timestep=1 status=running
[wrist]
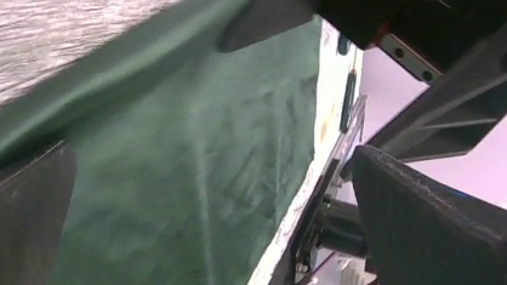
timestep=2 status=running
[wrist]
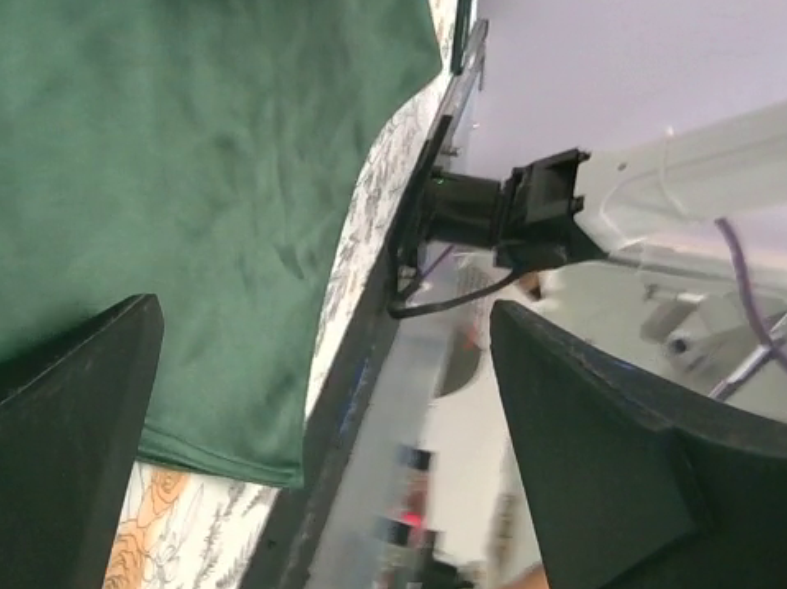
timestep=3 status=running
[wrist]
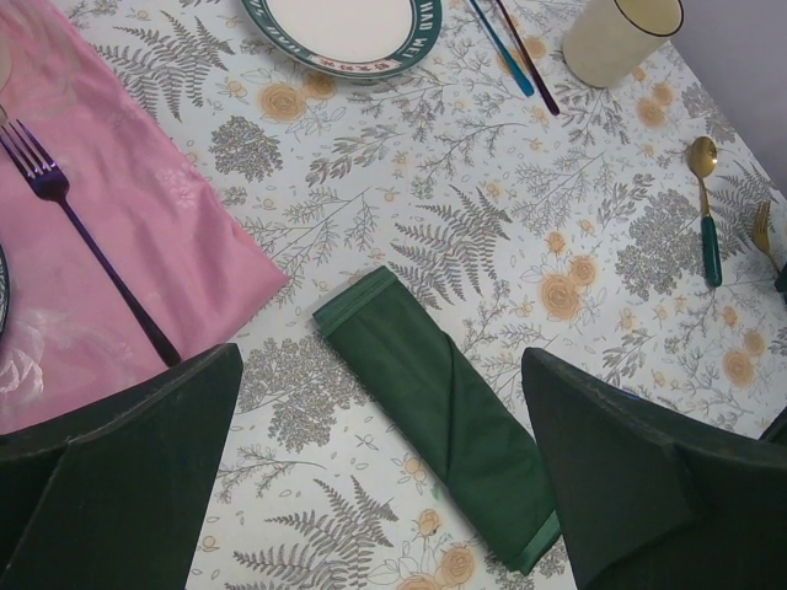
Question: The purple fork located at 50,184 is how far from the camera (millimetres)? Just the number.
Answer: 354

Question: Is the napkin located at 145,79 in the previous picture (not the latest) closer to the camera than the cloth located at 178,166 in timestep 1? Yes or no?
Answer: Yes.

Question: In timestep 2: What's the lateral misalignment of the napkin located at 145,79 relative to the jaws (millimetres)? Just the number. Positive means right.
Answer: -44

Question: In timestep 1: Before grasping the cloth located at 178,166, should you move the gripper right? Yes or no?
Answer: No.

